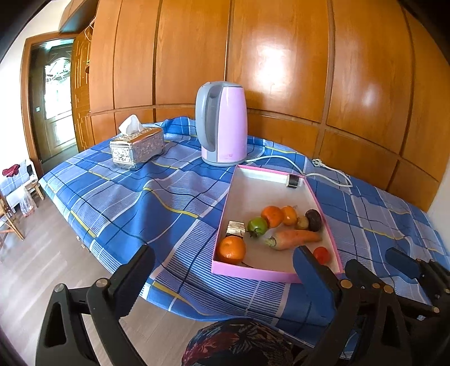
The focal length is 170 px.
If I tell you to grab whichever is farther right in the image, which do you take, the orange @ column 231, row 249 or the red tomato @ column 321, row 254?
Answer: the red tomato
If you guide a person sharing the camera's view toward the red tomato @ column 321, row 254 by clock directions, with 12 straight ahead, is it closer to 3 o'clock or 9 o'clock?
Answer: 3 o'clock
